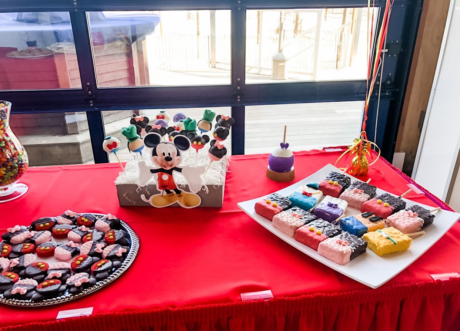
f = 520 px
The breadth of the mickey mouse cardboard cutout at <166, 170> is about 0.19 m.
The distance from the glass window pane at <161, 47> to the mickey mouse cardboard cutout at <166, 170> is 0.77 m.
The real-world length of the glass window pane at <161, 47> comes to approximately 0.53 m.
